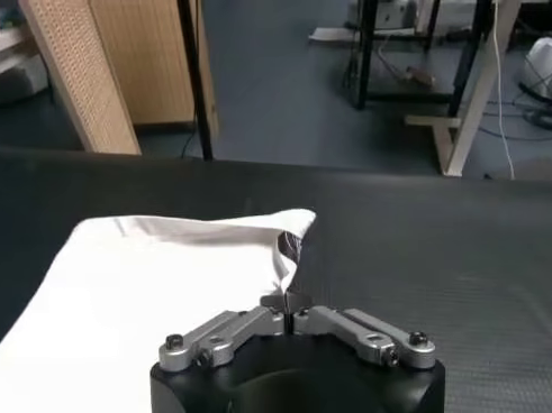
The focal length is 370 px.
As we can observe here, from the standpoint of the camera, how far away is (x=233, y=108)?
2.171 metres

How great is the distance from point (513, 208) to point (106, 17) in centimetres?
170.5

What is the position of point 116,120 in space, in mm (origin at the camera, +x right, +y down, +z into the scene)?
(-511, -275, 1172)

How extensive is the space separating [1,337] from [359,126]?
1906 millimetres

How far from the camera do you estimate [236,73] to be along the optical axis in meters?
2.560

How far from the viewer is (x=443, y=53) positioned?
273.3 cm

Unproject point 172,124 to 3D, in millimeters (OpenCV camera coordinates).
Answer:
(-530, -422, 1887)

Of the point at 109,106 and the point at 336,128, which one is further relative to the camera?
the point at 336,128

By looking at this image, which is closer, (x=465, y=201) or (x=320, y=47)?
(x=465, y=201)

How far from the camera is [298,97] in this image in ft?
7.397

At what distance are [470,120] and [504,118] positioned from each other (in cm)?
81.9

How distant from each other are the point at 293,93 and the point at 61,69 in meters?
1.645

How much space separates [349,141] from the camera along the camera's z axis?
6.051 ft

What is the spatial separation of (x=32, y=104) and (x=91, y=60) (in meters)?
1.508

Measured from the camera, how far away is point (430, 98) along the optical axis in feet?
6.831

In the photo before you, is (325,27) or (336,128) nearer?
(336,128)

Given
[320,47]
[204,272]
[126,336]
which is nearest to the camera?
[126,336]

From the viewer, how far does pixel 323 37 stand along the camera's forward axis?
3032 millimetres

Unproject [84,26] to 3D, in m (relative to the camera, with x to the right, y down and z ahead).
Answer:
(-0.529, -0.498, 1.009)

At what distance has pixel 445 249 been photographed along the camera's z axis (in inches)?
9.86

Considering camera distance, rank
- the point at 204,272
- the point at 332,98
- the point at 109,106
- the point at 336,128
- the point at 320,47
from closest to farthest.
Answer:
the point at 204,272, the point at 109,106, the point at 336,128, the point at 332,98, the point at 320,47

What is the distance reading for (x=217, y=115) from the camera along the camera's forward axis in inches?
83.22

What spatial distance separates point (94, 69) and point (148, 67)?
64.9cm
